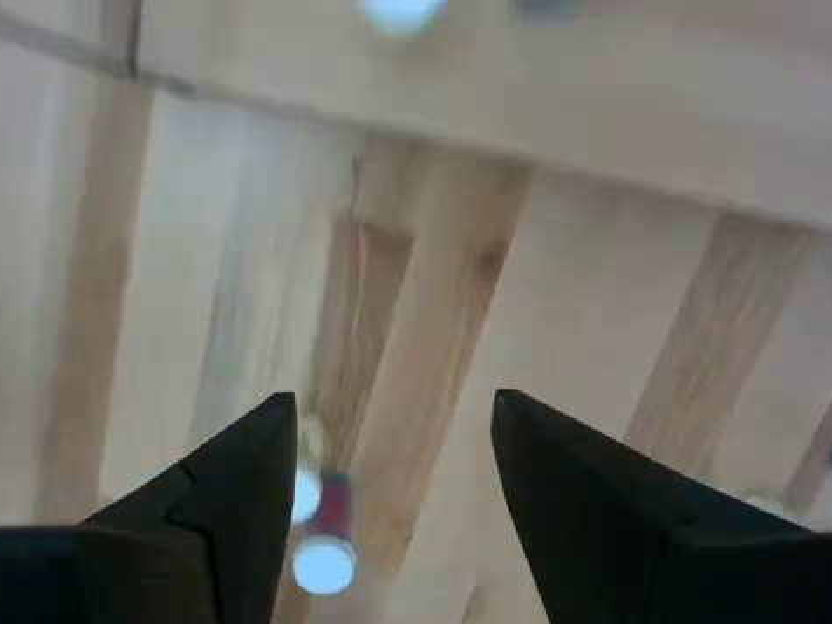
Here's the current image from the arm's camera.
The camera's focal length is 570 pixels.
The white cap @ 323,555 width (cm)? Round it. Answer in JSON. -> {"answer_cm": 3}
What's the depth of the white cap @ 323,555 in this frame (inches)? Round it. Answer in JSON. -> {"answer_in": 10}
